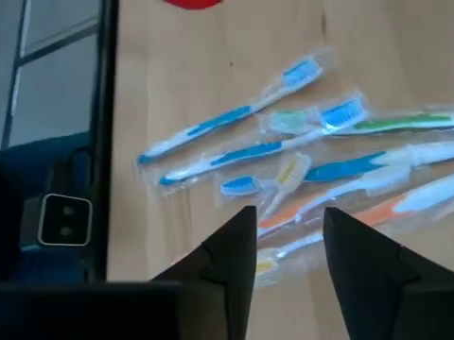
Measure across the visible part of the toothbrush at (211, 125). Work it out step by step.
True size ≈ 19.2 cm
Edges: (147, 163), (332, 55)
Size in pixels = √((332 - 147)² + (163 - 55)²) = 214 px
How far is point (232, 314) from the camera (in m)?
0.064
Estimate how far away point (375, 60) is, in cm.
23.4
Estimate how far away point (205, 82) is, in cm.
28.8
